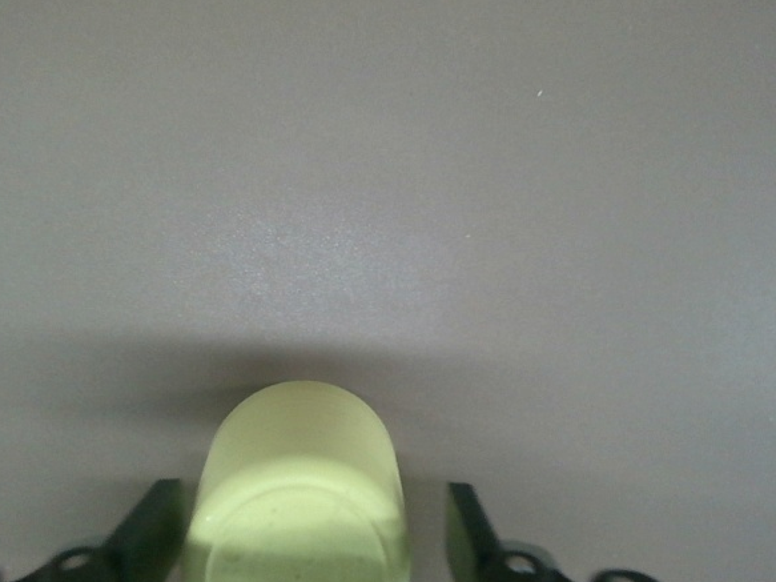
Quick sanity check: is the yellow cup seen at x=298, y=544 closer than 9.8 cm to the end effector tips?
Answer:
Yes
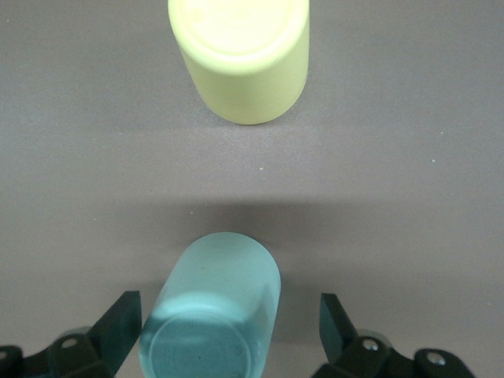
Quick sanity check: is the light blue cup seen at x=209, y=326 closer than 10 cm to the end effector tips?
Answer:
Yes
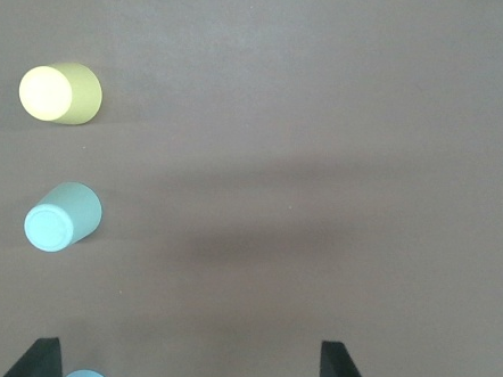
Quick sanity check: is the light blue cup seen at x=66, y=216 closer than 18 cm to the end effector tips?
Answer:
No
